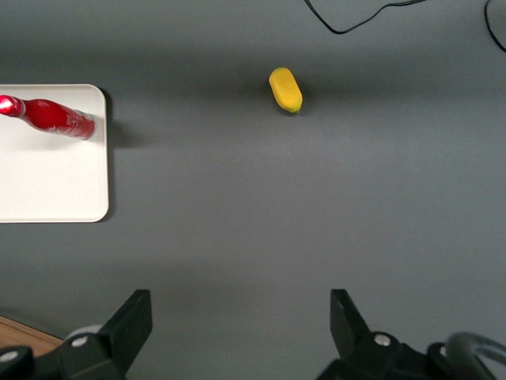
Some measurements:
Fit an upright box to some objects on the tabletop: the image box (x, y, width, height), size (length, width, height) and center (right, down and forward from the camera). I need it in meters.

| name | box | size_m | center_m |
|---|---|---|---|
| yellow mango | [269, 67, 34, 46] | [0.082, 0.046, 0.051] | [0.060, -0.181, 0.571] |

